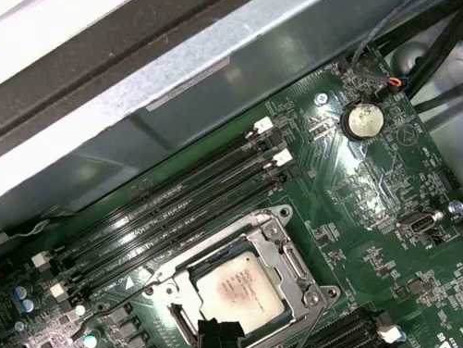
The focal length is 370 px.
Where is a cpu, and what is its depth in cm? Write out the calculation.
Position in the image: (240, 292)
Edge pixels: (218, 265), (256, 329)
Apparent size = √((256 - 218)² + (329 - 265)²) = 74 px
Real size ≈ 4.3 cm
Distance from the camera = focal length · real size / apparent size = 370 · 4.3 / 74 = 21.5 cm
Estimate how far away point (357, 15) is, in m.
0.152
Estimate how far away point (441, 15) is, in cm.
22.3
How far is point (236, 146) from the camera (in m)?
0.214
